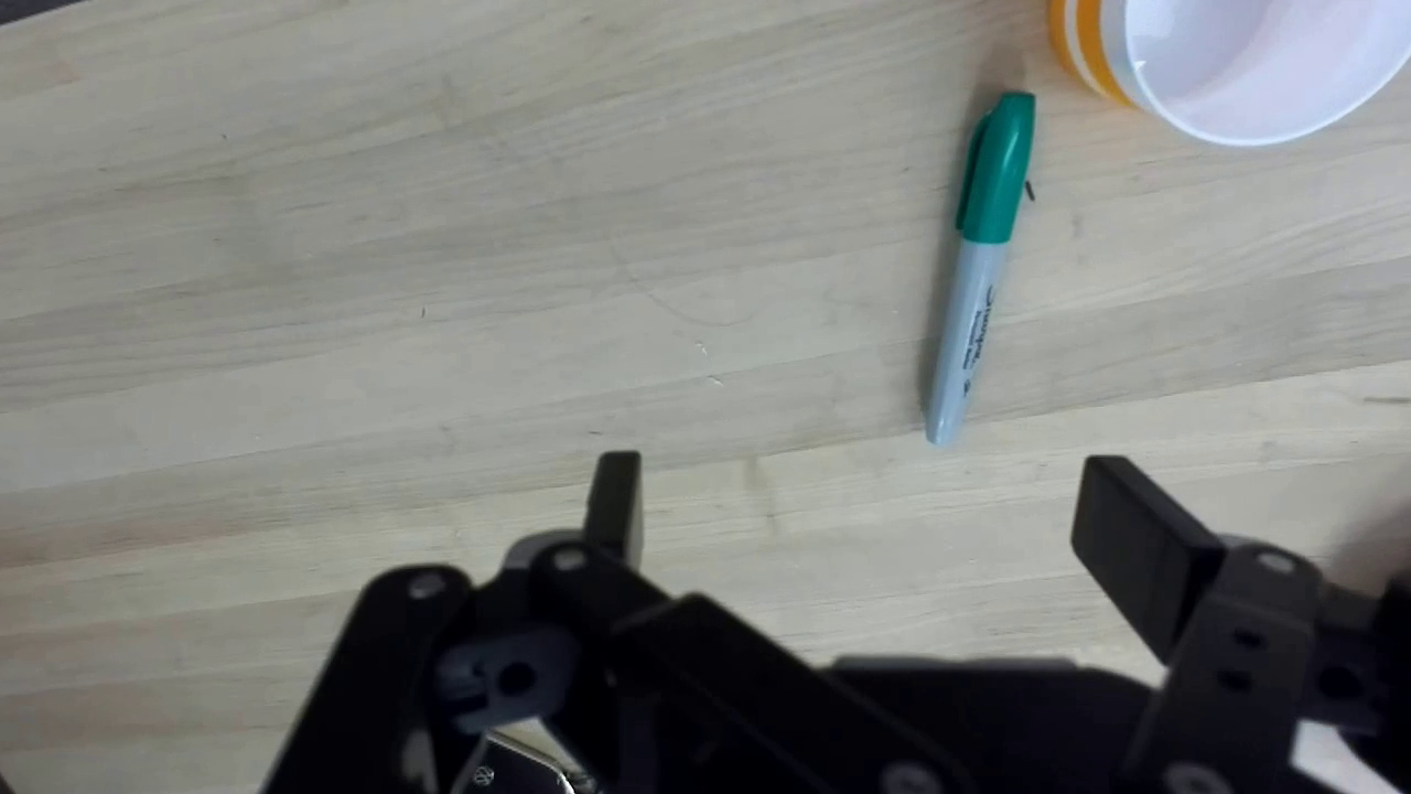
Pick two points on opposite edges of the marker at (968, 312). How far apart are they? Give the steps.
Real size: about 13.4 cm
Edges: (943, 445), (1011, 93)
Size in pixels = sqrt((1011 - 943)^2 + (445 - 93)^2) = 359 px
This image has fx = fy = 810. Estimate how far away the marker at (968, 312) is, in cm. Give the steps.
Distance from the camera = focal length * real size / size in pixels = 810 * 13.4 / 359 = 30.2 cm
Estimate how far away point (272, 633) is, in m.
0.433
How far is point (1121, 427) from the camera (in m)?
0.336
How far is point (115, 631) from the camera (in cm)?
44.4
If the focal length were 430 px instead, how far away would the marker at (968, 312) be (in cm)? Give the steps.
Distance from the camera = focal length * real size / size in pixels = 430 * 13.4 / 359 = 16.1 cm
